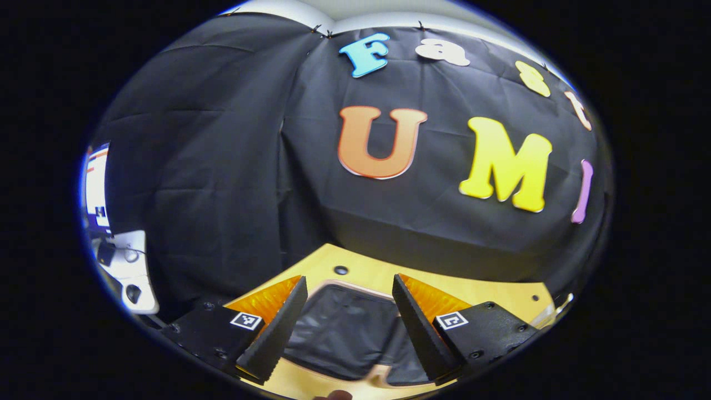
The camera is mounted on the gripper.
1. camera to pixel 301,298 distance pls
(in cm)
11.5cm
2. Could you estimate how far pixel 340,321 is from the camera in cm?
25.3cm
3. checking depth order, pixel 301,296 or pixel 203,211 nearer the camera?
pixel 301,296
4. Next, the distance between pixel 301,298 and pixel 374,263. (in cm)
47.1cm
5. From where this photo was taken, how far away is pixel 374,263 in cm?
55.0cm
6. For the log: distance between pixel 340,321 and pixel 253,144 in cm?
59.6cm
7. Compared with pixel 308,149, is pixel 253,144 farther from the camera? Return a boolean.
false
